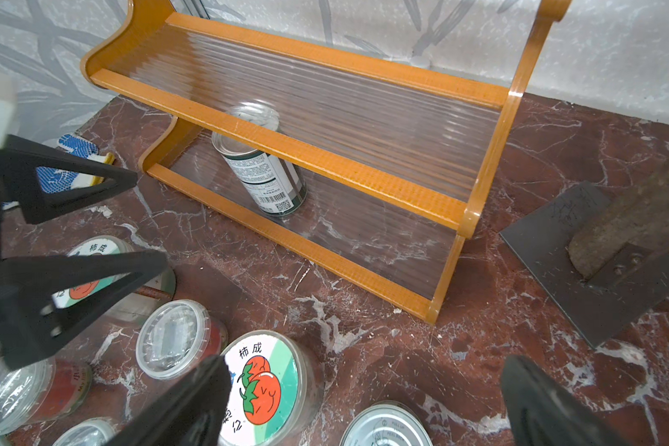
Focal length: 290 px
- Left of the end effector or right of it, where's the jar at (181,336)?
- Looks like left.
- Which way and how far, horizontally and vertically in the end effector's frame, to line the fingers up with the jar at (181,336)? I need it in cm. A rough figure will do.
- You'd move 19 cm left and 16 cm down.
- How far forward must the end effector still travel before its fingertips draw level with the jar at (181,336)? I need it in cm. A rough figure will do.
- About 14 cm.
